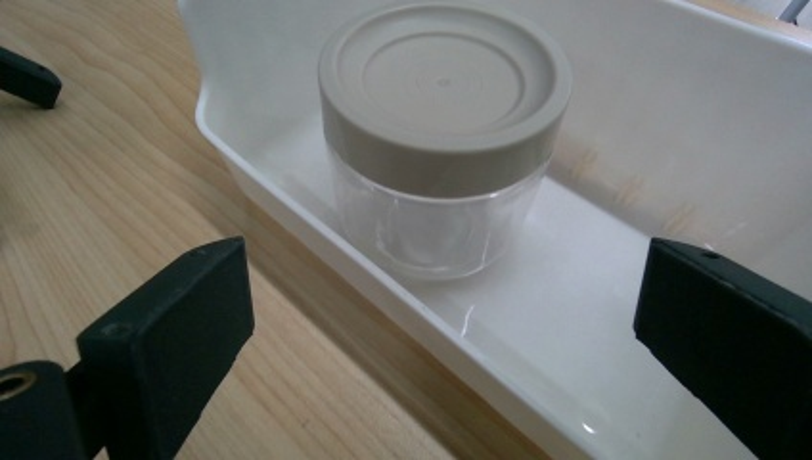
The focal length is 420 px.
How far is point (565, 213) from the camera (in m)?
0.21
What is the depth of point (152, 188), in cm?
21.7
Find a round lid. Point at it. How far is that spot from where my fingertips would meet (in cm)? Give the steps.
Where the fingertips would meet: at (438, 254), depth ≈ 11.2 cm
Round lid: at (447, 79), depth ≈ 13.4 cm
Ahead = object depth − fingertip depth = 13.4 − 11.2 = 2.2 cm
Right of the fingertips ≈ 0.5 cm
Down from the fingertips ≈ -5.5 cm
Straight-line distance = √(ahead² + right² + down²) = √(2.2² + 0.5² + (-5.5)²) = 5.9 cm
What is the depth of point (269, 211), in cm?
18.8
